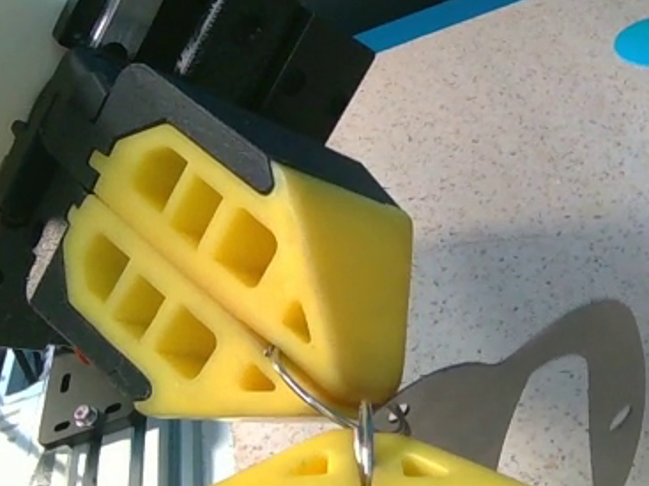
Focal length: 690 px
Calculate the distance from the spot at pixel column 345, row 138 to the spot at pixel column 412, row 370. Give it in inches. Just the number.
9.8
Looking at this photo, what's the depth of the spot at pixel column 412, row 370? Give it in inches. Just the number.
15.7
If I'm looking through this camera, how far away is the spot at pixel column 83, row 76? Give it in inches. Just the number.
5.3
Can you tell how far the spot at pixel column 345, row 138 is from the camera? Give it in inches. Just the number.
23.0
From where this photo was taken, how far away is the spot at pixel column 287, row 69? Give it in inches. Just the number.
6.4
